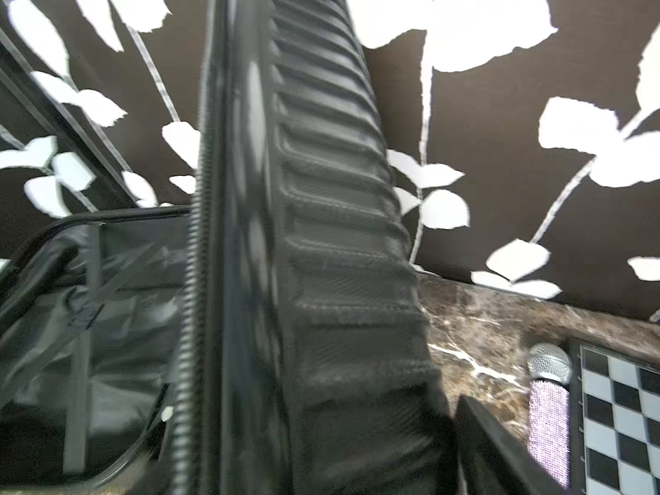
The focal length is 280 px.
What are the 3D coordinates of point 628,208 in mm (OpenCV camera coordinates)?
(334, -41, 297)

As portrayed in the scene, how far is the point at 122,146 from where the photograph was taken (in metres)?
0.53

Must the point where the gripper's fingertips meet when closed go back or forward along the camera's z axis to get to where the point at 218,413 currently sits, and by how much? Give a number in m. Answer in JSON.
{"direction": "back", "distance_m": 0.034}

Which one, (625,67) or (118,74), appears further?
(118,74)

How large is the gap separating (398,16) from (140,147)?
0.48m

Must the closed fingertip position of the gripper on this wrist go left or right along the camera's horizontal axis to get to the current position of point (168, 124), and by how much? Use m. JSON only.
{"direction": "left", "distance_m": 0.258}

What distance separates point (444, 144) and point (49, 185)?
29.84 inches

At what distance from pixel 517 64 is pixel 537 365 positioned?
0.35 metres

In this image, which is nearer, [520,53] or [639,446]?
[520,53]

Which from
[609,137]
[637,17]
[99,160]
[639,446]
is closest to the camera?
[637,17]

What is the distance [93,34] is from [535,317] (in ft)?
2.46

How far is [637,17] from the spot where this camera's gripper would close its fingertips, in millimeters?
324

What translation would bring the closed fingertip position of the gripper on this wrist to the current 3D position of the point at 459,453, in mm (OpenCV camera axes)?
(34, 4, -15)

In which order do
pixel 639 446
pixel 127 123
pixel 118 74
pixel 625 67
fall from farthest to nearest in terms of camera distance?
pixel 127 123 > pixel 118 74 > pixel 639 446 > pixel 625 67

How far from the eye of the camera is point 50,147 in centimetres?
53.7

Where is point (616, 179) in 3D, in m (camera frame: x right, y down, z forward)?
(0.304, -0.067, 0.284)

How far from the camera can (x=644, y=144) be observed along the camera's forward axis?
0.25 metres

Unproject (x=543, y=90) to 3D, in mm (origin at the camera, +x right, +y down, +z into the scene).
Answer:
(200, -137, 254)

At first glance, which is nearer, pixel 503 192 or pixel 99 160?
pixel 503 192

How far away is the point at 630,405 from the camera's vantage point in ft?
1.11

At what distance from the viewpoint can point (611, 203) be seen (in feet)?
0.99

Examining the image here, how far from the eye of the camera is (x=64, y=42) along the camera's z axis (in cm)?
40.3

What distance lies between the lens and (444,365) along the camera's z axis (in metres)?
0.43

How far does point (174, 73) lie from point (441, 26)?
1.099 feet

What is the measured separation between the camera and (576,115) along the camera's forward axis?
259 millimetres

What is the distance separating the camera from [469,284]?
502mm

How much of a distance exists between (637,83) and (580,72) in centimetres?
4.4
